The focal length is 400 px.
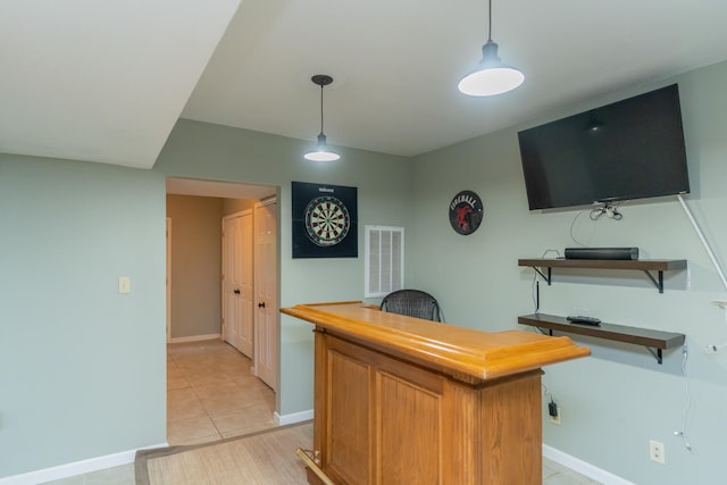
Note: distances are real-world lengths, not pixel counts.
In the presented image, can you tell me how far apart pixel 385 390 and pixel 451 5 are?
66.6 inches

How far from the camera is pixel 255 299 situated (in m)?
4.70

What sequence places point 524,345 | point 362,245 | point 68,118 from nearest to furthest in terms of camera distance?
1. point 524,345
2. point 68,118
3. point 362,245

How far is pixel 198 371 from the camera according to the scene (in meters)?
4.86

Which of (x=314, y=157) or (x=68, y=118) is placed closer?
(x=68, y=118)

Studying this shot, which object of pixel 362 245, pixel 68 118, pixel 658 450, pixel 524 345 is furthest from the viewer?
pixel 362 245

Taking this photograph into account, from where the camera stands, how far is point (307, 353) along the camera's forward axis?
141 inches

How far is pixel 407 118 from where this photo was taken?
310 cm

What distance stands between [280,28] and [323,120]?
1.28m

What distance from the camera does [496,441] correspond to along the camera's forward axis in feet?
4.55

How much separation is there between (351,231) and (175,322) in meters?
3.98

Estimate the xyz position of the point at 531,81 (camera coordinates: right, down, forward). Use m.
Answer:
(1.02, -0.98, 2.44)

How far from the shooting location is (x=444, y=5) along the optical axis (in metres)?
1.68

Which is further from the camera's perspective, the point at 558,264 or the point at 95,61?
the point at 558,264

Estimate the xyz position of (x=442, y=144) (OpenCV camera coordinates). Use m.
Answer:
(0.75, -0.93, 3.83)

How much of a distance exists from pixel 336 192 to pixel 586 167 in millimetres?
2072

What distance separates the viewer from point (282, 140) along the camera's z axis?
3.53 metres

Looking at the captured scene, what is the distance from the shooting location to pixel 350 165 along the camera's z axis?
3906mm

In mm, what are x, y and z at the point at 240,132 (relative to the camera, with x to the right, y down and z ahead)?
(-1023, -915, 3332)

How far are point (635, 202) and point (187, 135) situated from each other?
3.16 meters

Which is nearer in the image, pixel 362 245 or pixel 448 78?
pixel 448 78

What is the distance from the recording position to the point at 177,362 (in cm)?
524

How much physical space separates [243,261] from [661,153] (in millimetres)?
4723
